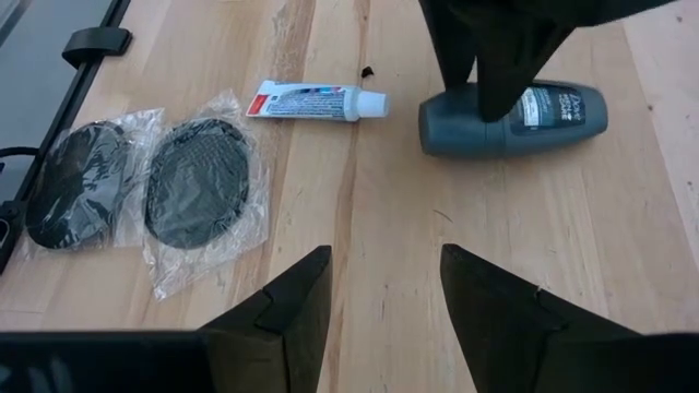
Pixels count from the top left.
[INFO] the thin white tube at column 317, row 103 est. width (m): 0.025
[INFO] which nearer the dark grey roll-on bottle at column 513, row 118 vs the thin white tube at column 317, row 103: dark grey roll-on bottle
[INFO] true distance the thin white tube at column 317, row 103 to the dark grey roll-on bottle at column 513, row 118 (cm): 12.4
